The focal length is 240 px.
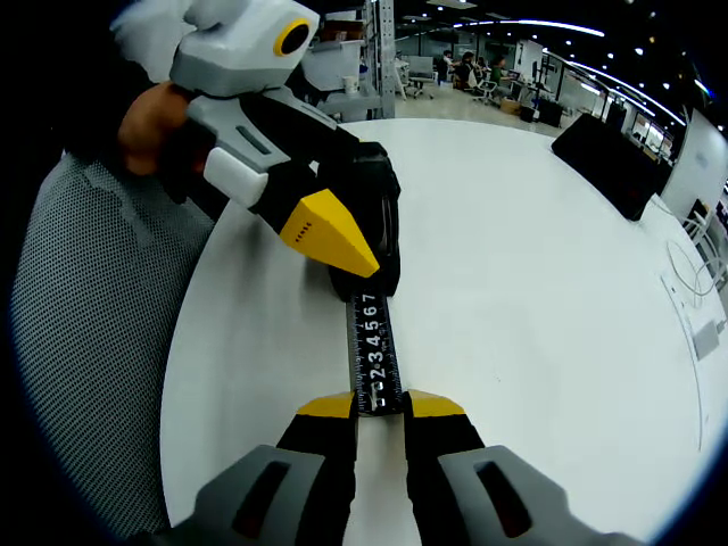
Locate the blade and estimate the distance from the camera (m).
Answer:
(372, 342), 0.130 m

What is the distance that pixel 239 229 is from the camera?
8.68 inches

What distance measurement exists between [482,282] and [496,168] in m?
0.205

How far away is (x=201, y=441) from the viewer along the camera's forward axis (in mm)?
100

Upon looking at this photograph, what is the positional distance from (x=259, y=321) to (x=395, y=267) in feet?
0.330

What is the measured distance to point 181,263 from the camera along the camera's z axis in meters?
0.204

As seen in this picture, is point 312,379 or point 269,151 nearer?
point 269,151

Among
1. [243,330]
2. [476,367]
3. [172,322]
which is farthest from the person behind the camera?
[172,322]

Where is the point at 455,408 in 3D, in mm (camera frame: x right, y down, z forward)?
(32, 52, 83)

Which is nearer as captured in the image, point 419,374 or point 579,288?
point 419,374

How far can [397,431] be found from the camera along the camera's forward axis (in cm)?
11.1

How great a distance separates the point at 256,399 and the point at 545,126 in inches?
189.52

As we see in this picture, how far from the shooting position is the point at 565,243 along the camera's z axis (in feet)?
0.611

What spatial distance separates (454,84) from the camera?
3570 millimetres

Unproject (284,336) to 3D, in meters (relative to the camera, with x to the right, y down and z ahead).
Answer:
(-0.059, 0.037, 0.148)

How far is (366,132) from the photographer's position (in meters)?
0.356

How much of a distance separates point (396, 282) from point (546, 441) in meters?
0.145

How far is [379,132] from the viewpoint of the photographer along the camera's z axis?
0.353 metres
